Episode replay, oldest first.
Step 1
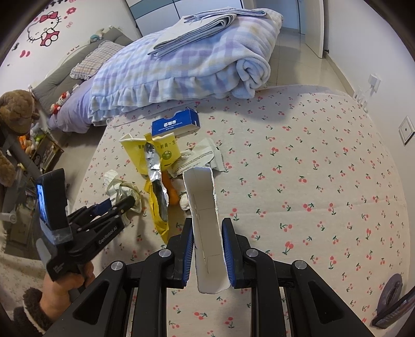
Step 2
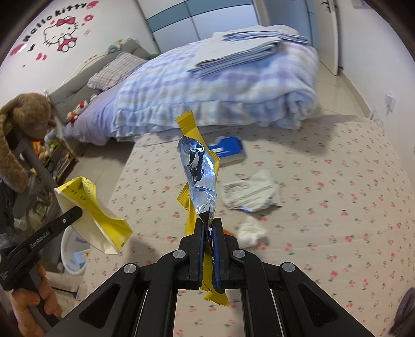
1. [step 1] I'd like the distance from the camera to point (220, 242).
103 mm.
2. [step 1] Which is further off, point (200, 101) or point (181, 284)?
Point (200, 101).
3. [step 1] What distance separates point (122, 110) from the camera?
393 mm.
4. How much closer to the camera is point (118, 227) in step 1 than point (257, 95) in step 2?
96 mm.
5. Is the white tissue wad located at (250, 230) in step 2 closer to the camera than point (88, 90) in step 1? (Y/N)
Y.
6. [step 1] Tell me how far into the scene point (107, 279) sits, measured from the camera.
49 mm.
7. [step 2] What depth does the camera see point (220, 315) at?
171 mm.
